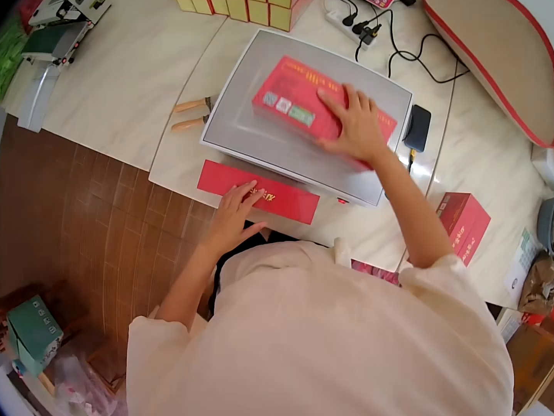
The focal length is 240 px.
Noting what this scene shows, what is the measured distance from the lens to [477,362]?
0.12 metres

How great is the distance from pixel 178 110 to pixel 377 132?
20.11 inches

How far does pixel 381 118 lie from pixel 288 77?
19.7 cm

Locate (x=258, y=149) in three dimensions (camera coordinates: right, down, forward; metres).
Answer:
(-0.039, -0.120, 0.479)

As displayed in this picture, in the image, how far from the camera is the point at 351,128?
376 mm

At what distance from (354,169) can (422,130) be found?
0.33 meters

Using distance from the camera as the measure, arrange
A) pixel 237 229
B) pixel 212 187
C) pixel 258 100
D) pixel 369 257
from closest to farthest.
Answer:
1. pixel 258 100
2. pixel 237 229
3. pixel 212 187
4. pixel 369 257

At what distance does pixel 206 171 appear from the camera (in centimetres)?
49.3

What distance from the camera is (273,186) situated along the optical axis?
50.0 cm

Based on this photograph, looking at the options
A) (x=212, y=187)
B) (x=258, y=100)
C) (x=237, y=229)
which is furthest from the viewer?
(x=212, y=187)

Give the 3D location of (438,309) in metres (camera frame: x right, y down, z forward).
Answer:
(0.175, 0.113, 0.200)

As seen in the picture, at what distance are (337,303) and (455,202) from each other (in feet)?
1.80

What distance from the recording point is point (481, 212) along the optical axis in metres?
0.50

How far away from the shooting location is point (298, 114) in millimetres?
404

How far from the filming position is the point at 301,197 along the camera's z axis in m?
0.50

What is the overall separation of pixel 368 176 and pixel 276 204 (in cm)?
20.7

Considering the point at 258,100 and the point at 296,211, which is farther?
the point at 296,211

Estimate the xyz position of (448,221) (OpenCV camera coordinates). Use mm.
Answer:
(478, 35, 542)

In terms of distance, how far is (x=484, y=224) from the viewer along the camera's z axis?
1.662 ft

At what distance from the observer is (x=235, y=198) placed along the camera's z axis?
1.498ft

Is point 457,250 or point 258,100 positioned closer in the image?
point 258,100

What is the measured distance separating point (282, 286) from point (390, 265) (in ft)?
1.61

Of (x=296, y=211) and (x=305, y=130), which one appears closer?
(x=305, y=130)
